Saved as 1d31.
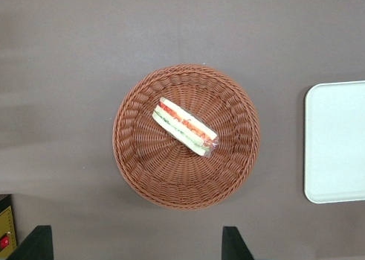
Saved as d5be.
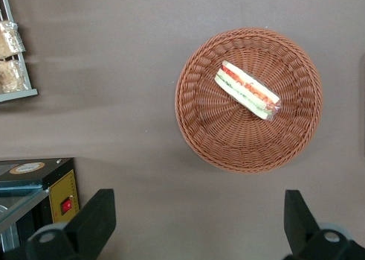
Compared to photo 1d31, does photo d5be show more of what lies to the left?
yes

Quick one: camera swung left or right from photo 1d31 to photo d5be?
left

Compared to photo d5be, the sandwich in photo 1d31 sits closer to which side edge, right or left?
left

